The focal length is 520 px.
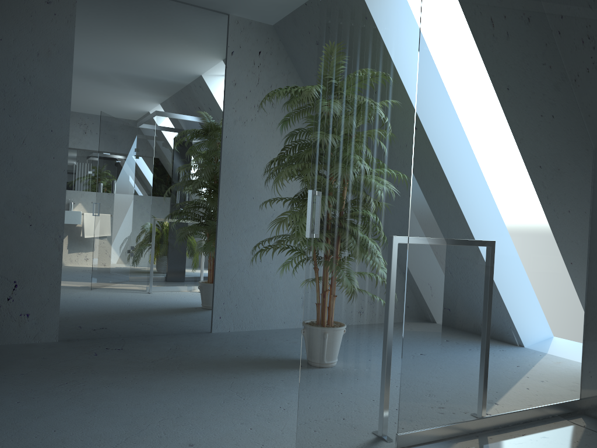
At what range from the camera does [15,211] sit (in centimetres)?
337

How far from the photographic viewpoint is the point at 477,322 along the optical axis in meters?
1.43

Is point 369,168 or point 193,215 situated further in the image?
point 193,215

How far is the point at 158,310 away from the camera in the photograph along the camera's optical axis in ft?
12.7

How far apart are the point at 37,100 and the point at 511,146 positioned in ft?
10.2

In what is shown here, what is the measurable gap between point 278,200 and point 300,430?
1.71 m

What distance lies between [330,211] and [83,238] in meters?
2.53

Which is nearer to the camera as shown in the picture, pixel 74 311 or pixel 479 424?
pixel 479 424

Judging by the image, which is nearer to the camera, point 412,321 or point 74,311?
point 412,321

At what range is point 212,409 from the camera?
2421 millimetres

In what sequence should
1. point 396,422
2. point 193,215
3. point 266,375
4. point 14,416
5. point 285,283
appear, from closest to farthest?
1. point 396,422
2. point 14,416
3. point 266,375
4. point 193,215
5. point 285,283

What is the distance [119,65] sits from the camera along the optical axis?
3676mm

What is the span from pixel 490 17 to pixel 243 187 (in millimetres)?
2894

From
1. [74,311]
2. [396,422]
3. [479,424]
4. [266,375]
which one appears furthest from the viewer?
[74,311]

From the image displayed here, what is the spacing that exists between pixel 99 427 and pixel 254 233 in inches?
88.1

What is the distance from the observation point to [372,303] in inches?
61.6

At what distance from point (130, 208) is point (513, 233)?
2958 millimetres

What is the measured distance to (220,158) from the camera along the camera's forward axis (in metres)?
4.06

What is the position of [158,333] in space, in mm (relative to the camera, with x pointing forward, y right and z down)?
(3868, -1045, 822)

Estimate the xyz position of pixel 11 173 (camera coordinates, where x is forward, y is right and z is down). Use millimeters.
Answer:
(3357, -1864, -327)

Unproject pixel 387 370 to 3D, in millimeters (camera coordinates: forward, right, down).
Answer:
(1539, 265, 435)

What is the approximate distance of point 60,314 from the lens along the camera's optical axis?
11.6ft

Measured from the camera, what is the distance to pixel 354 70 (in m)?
1.61
